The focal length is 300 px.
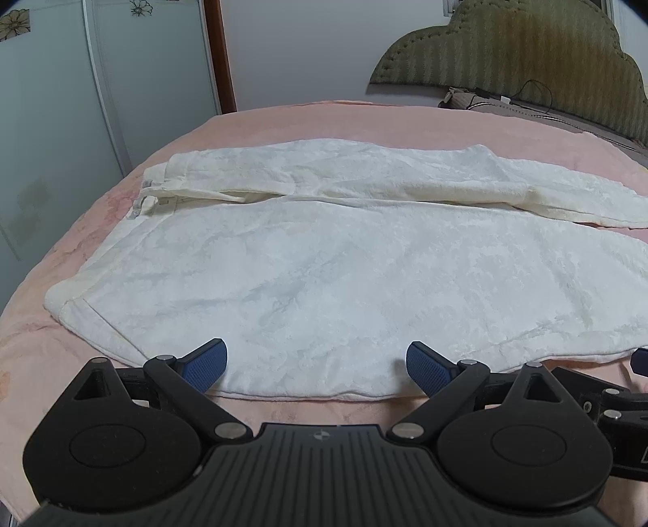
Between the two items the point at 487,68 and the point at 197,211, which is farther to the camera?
the point at 487,68

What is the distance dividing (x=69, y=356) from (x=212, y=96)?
1642 millimetres

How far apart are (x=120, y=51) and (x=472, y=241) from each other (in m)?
1.18

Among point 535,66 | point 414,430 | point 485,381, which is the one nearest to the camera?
point 414,430

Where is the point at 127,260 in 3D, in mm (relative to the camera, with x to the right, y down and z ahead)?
(-183, -10, 250)

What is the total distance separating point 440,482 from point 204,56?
5.894ft

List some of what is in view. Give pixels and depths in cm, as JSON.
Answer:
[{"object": "pink blanket", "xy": [364, 121], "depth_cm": 57.7}]

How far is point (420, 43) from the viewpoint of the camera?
3.645 ft

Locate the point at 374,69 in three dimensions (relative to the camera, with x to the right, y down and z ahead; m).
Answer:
(0.281, -1.015, 1.263)

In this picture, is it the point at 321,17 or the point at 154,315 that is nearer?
the point at 154,315

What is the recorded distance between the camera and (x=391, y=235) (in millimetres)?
268

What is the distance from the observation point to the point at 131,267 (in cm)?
24.2

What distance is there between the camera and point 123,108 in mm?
769

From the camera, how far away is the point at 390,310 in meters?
0.20

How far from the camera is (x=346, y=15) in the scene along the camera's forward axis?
3.633 feet

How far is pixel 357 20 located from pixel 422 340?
1600 millimetres

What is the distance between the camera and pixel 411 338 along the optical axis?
18.5 cm

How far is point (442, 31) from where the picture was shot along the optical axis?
1.04 metres
